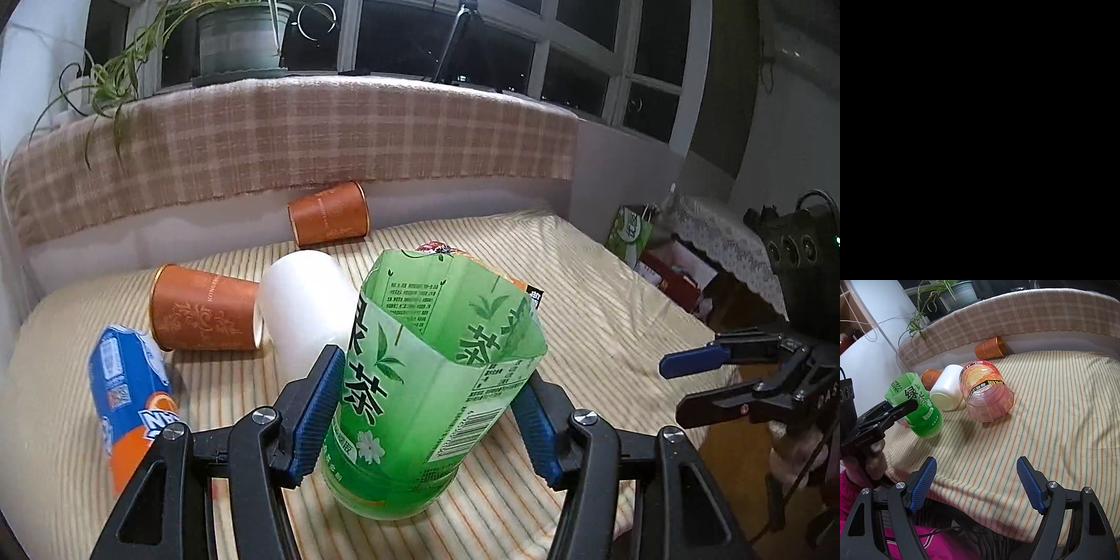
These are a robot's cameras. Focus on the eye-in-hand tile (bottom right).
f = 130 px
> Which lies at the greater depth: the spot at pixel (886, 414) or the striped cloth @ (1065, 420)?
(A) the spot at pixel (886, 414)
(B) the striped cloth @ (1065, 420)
(B) the striped cloth @ (1065, 420)
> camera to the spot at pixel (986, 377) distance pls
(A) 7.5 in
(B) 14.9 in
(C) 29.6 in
(A) 7.5 in
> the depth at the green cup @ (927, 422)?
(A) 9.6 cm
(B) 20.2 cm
(B) 20.2 cm
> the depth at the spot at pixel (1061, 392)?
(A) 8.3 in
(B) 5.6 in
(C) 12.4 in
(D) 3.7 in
(A) 8.3 in
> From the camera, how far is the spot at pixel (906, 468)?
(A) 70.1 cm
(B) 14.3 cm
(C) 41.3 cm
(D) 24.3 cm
(D) 24.3 cm
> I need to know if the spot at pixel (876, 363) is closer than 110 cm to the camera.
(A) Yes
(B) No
(A) Yes
